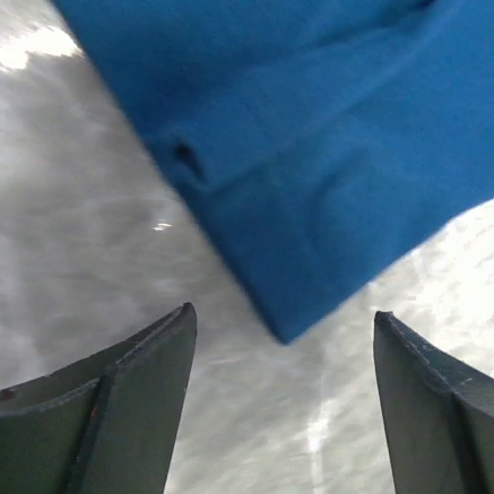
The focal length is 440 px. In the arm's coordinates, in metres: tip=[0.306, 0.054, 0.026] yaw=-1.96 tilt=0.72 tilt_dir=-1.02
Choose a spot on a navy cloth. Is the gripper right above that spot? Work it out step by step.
Navy cloth: pixel (323, 128)
Where the gripper would land: (262, 300)
Error right in the picture ≈ 0.022 m
Error up in the picture ≈ 0.062 m
Picture right, in the arm's axes = (cos(yaw), sin(yaw)) = (cos(-1.96), sin(-1.96)) = (-0.379, -0.925)
Picture up, in the arm's axes = (-sin(yaw), cos(yaw)) = (0.925, -0.379)
Move = error right × picture right + error up × picture up = 0.022 × (-0.379, -0.925) + 0.062 × (0.925, -0.379) = (0.049, -0.044) m
Goal = tip + move = (0.306, 0.054) + (0.049, -0.044) = (0.355, 0.010) m
Length of the move = √(0.049² + (-0.044)²) = 0.066 m
Lined up (within 0.02 m)? 0.066 ≥ 0.02, so no
